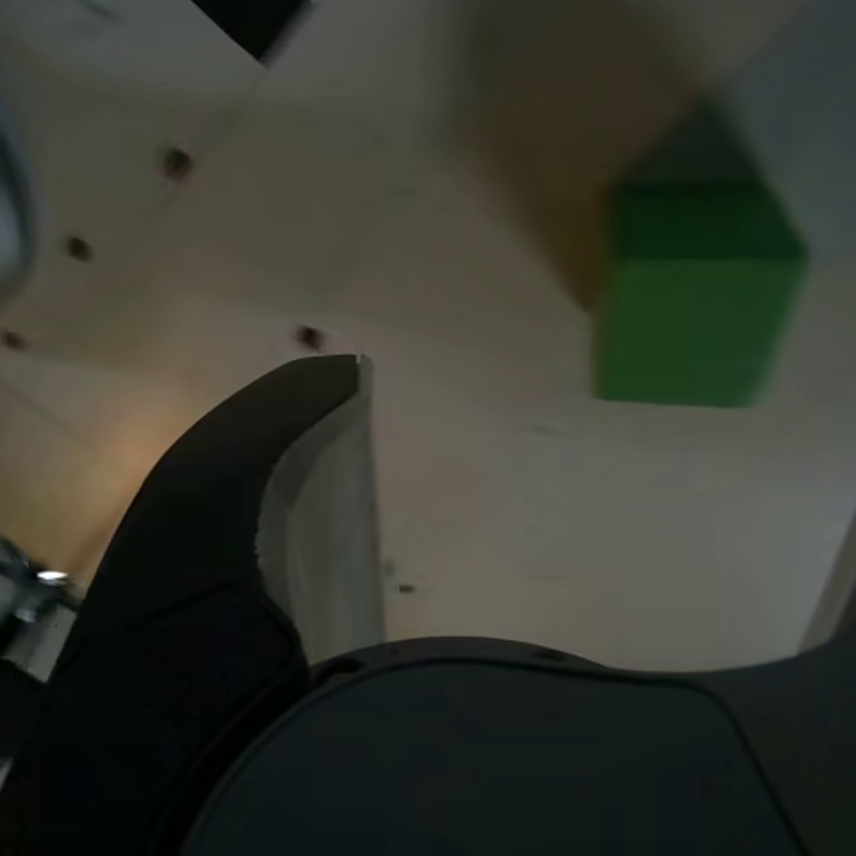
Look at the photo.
Q1. In the real world, how long is the cube?
A1. Roughly 5.5 cm.

Q2. Would you mind estimating how wide the cube is?
A2. Roughly 3.9 cm.

